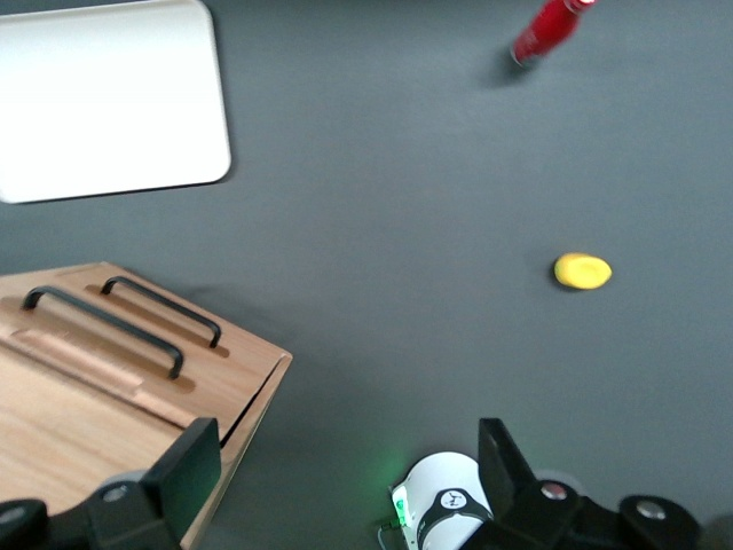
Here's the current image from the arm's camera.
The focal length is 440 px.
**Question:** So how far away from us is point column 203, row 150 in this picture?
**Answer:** Its depth is about 26.7 inches.

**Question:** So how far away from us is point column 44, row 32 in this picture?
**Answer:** Its depth is about 25.8 inches.

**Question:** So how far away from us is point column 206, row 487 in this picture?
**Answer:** Its depth is about 5.1 inches.

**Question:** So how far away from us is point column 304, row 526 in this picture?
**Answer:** Its depth is about 30.8 inches.

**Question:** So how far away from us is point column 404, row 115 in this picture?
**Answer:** Its depth is about 26.5 inches.

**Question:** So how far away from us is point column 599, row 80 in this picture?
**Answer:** Its depth is about 26.1 inches.

